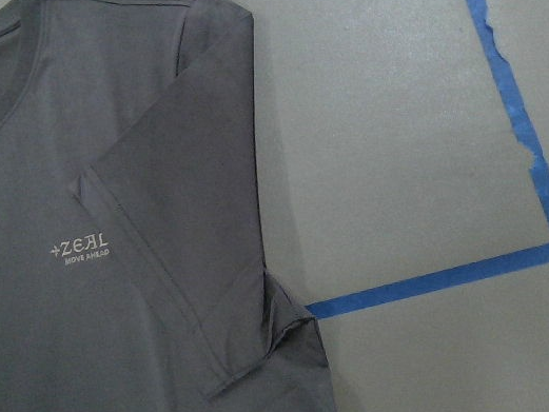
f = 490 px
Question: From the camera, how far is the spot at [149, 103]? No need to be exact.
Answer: 13 in.

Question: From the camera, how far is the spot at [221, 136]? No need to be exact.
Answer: 13 in.

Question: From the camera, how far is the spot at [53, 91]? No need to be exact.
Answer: 14 in.

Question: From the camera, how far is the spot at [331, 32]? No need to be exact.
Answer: 12 in.

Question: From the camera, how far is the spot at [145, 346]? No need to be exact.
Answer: 12 in.

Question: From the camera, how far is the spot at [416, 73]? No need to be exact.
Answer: 12 in.

